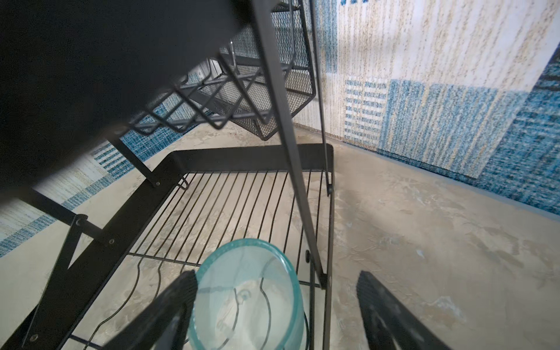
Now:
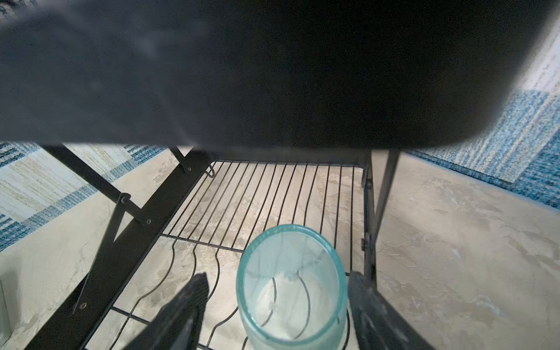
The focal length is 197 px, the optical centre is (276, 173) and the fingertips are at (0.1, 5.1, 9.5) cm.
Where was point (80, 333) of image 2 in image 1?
out of view
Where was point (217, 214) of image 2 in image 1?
[187, 227]
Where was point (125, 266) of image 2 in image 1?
[86, 289]
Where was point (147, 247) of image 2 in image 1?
[112, 268]
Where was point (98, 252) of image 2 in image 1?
[51, 276]
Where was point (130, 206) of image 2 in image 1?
[88, 227]
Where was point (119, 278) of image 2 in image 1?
[79, 302]
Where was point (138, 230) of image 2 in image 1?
[99, 251]
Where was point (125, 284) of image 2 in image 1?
[87, 308]
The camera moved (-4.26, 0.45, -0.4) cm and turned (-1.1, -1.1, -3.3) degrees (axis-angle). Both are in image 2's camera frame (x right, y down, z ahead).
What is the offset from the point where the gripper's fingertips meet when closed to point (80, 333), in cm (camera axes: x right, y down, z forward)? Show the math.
Match in image 1: out of view, so can't triangulate
Depth by eye ≈ 21.4 cm
Right of the camera ≈ -21.3 cm
Down from the camera ≈ 16.3 cm
From the fingertips = (right, down, depth) - fingertips = (-21.3, 16.3, 21.4) - (0.1, 5.1, 9.5) = (-21.4, 11.2, 11.9) cm
Would closing now pinch that exact spot? no
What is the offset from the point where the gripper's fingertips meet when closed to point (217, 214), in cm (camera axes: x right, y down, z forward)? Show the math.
Match in image 1: (187, 227)
Lens distortion: small
With the camera's turn undone = (187, 227) rotated by (1.1, 1.1, 3.3) degrees = (189, 217)
Disparity in x = 189 - 217 = -28 px
Pixels from centre = 189 - 276 = -87 px
Depth = (focal length * move right - pixels from centre * move ahead) / disparity = (197 * (-4.26) - (-87) * (-0.4)) / (-28) = (-839.22 - 34.8) / (-28) = -874.02 / (-28) = 31.2 cm
Right of the camera ≈ -9.4 cm
Down from the camera ≈ 6.0 cm
From the fingertips = (right, down, depth) - fingertips = (-9.4, 6.0, 31.2) - (0.1, 5.1, 9.5) = (-9.5, 0.9, 21.7) cm
Would closing now pinch that exact spot? no
